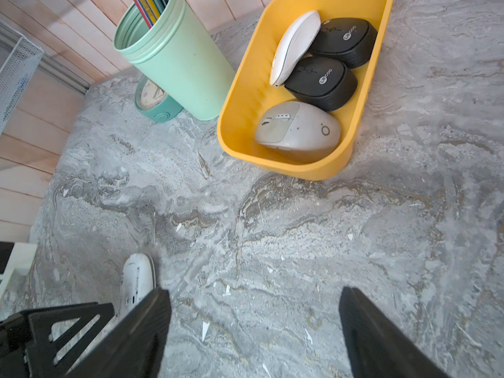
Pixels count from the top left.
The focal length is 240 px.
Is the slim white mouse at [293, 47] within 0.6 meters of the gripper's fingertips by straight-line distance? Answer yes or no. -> yes
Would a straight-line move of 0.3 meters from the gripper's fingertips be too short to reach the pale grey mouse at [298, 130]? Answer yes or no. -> no
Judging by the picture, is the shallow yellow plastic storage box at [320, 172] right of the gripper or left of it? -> right
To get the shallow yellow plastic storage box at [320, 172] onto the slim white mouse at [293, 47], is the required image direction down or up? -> up
